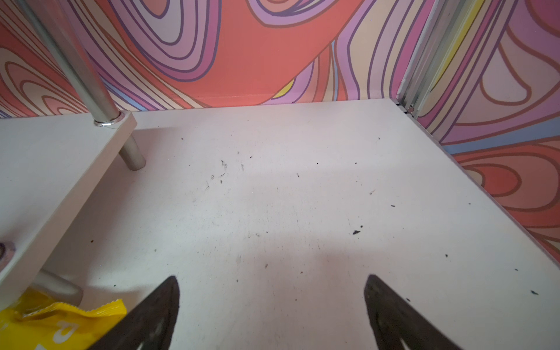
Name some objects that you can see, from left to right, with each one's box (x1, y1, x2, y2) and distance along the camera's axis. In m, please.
- metal pole: [15, 0, 146, 170], 0.162 m
- white shelf: [46, 100, 560, 350], 0.203 m

